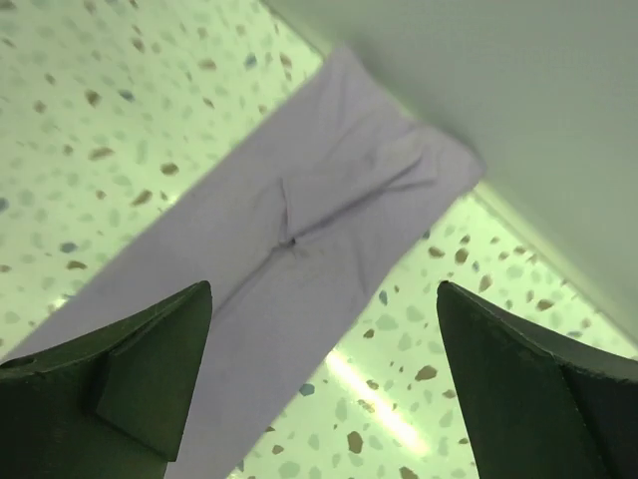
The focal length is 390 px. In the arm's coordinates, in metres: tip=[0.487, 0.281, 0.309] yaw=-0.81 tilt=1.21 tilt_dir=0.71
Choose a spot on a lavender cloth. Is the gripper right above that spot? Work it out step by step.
Lavender cloth: pixel (297, 227)
Where the gripper would land: (294, 347)
Offset right in the image ≈ -0.002 m
Offset up in the image ≈ 0.122 m
Image right, in the arm's axes = (cos(yaw), sin(yaw)) = (cos(-0.81), sin(-0.81)) = (0.689, -0.724)
Image up, in the arm's axes = (-sin(yaw), cos(yaw)) = (0.724, 0.689)
Move = offset right · image right + offset up · image up = -0.002 · (0.689, -0.724) + 0.122 · (0.724, 0.689) = (0.087, 0.086) m
Target = tip + move = (0.487, 0.281) + (0.087, 0.086) = (0.574, 0.367) m
Distance to move = √(0.087² + 0.086²) = 0.122 m
Lined up (within 0.02 m)? 0.122 ≥ 0.02, so no
